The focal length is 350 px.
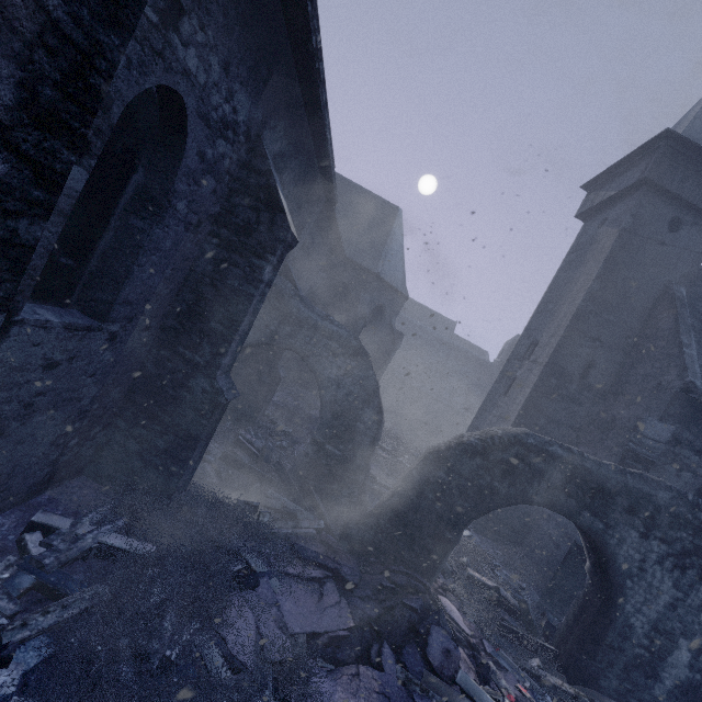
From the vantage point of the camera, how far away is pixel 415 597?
6.02 metres

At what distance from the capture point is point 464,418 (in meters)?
32.8

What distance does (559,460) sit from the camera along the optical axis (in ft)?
21.4

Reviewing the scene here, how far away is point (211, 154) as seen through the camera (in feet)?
15.0

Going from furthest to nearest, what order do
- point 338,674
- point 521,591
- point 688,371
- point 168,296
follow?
point 688,371 > point 521,591 > point 168,296 > point 338,674

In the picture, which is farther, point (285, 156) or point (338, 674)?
point (285, 156)

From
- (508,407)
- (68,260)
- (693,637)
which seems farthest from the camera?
(508,407)

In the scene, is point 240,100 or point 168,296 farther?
point 168,296

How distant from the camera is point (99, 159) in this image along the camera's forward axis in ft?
11.8

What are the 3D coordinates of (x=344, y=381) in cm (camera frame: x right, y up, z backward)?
(-14, -69, -808)

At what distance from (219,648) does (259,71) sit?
706cm

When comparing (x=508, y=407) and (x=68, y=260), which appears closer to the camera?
(x=68, y=260)

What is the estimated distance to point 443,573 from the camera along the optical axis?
27.6 feet

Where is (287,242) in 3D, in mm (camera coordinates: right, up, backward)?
(-1008, 1727, -5609)

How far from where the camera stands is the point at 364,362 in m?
8.05

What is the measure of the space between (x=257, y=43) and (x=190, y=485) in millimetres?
6765

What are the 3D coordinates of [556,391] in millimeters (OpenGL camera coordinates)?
(7343, -1429, -12531)

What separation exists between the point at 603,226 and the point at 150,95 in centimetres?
1587

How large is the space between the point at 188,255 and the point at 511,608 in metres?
9.52

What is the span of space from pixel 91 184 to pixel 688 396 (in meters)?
14.3

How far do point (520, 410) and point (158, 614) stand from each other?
1193 centimetres

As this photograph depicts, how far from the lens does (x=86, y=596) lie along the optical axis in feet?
12.1

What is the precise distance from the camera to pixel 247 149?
17.3 ft
